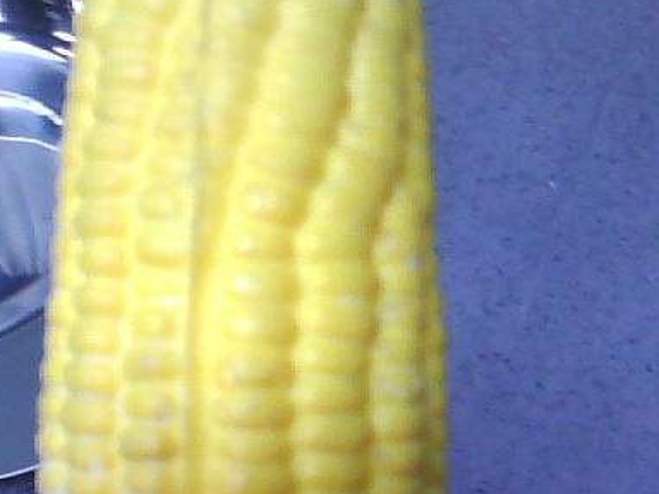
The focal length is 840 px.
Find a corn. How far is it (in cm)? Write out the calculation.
Location: (242, 405)
Endpoints: (43, 387), (441, 387)
Size in the image = 441 - 43 = 398 px
Real size ≈ 4.2 cm
Depth = focal length * real size / size in the image = 840 * 4.2 / 398 = 8.9 cm
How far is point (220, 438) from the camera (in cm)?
8.1
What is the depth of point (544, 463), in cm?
37.1
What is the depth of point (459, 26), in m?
0.464
